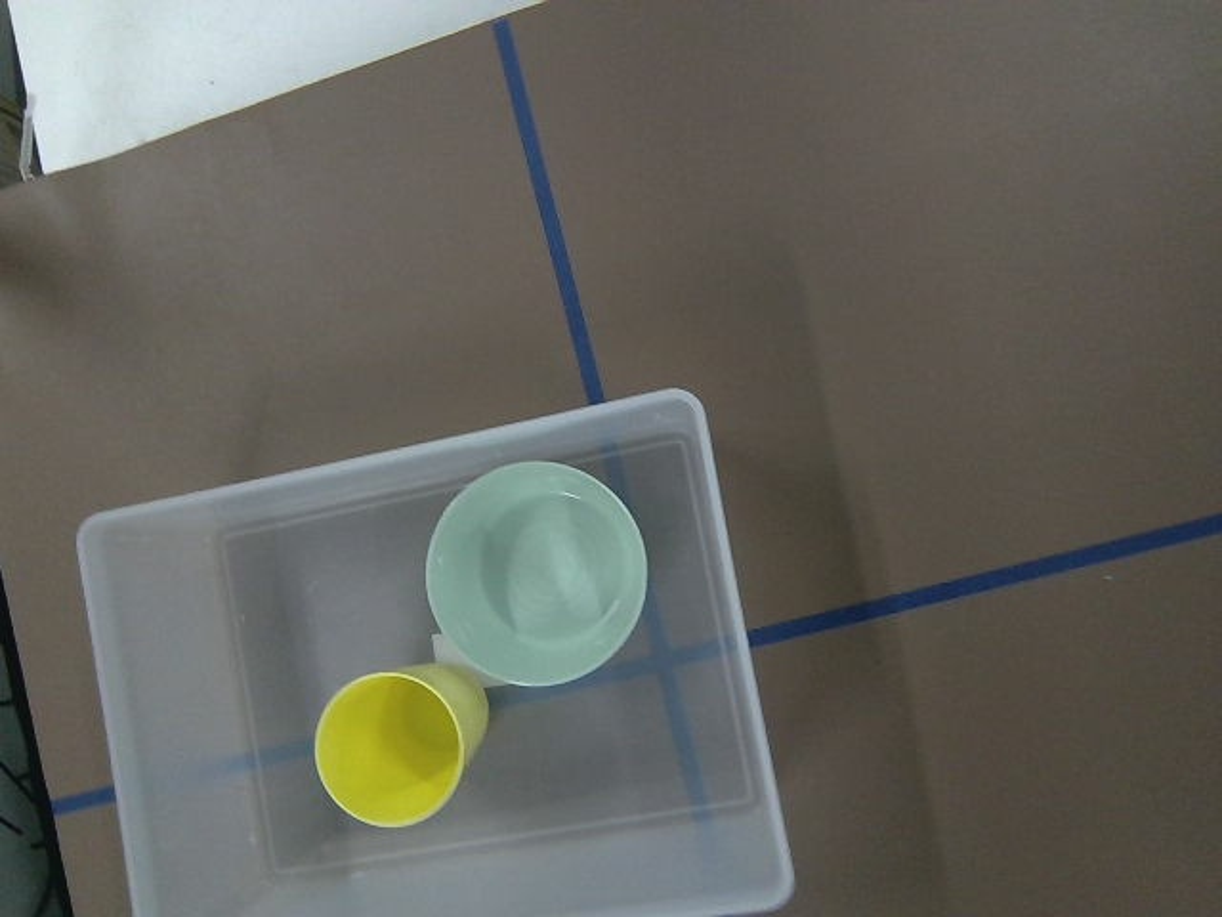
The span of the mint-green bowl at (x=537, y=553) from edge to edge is 4.8 in.
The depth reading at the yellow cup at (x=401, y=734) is 20.0 in.
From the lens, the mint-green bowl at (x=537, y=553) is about 20.3 in away.
